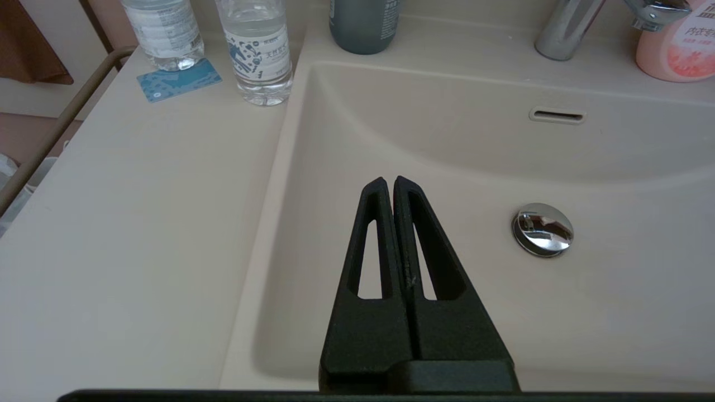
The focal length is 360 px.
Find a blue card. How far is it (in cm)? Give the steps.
Position in the image: (179, 80)
Opposite edges: (142, 90), (214, 68)
Size in pixels = sqrt((214 - 142)**2 + (90 - 68)**2) = 75 px
True size ~ 8.8 cm
Depth = focal length * true size / size in pixels = 360 * 8.8 / 75 = 42.2 cm
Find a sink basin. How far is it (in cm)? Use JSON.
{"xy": [615, 306], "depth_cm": 38.0}
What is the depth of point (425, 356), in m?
0.069
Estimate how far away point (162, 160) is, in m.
0.374
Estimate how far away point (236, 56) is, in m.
0.378
